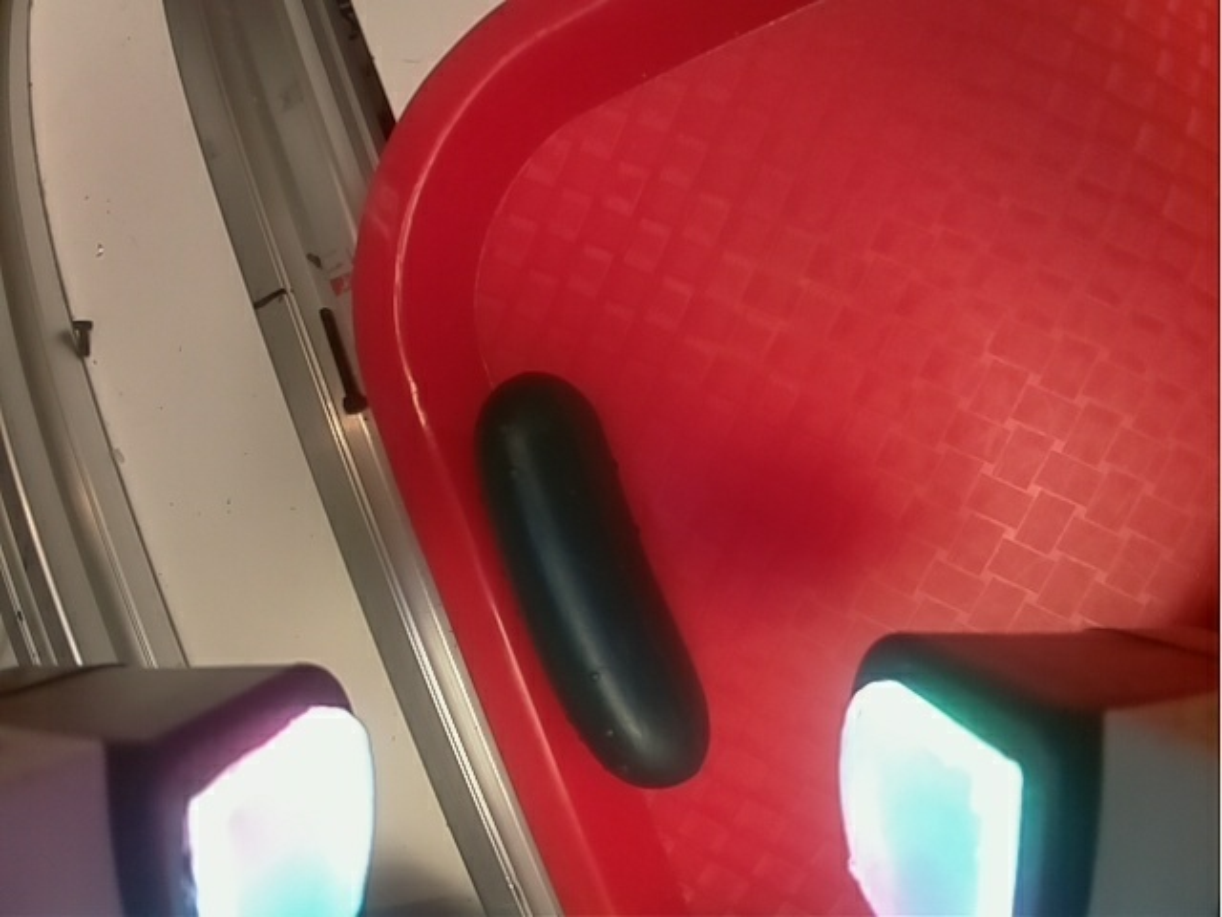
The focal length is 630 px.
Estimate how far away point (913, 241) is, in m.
0.105
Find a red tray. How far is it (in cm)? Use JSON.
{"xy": [915, 285], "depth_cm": 10.5}
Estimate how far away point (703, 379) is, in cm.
11.5
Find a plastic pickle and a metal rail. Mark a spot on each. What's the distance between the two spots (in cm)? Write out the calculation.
Plastic pickle: at (587, 574), depth ≈ 10.0 cm
Metal rail: at (361, 554), depth ≈ 13.7 cm
Offset across the image ≈ 4.9 cm
Depth offset = 13.7 - 10.0 = 3.7 cm
Total distance = √(offset across the image² + depth offset²) = √(4.9² + 3.7²) = 6.1 cm
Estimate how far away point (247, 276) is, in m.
0.139
